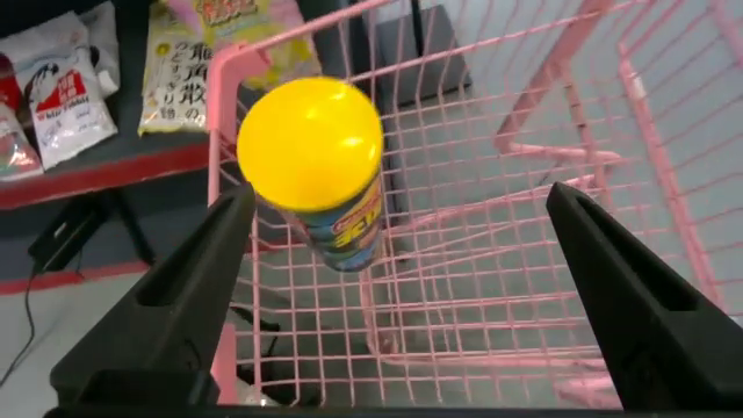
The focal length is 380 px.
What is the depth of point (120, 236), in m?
1.031
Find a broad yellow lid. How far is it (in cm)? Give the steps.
Position in the image: (310, 129)
Endpoints: (237, 143), (382, 143)
Apparent size = 382 - 237 = 145 px
Real size ≈ 6.8 cm
Depth = focal length × real size / apparent size = 380 × 6.8 / 145 = 17.8 cm
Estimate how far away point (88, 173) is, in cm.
61.2
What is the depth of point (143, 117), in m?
0.578
